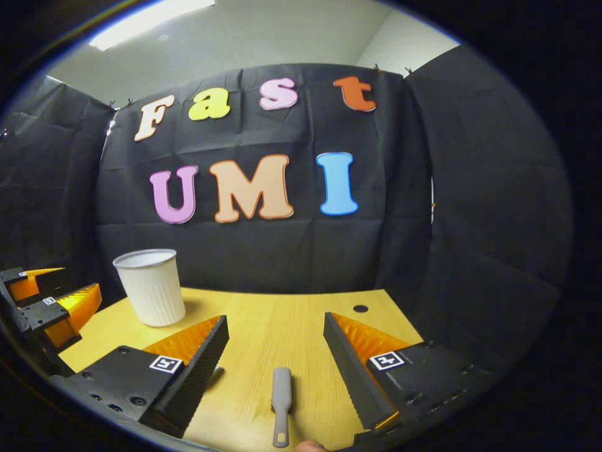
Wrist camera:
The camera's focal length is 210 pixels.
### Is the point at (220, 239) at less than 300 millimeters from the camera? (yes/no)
No

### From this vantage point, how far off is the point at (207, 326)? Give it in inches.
4.3 inches.

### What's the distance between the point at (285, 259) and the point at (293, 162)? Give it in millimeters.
Roughly 380 millimeters in a straight line.

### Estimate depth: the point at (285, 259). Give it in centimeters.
The point at (285, 259) sits about 69.1 centimeters away.

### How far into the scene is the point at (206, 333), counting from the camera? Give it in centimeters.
Approximately 10.0 centimeters.

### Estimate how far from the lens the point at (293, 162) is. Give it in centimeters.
65.3 centimeters or so.

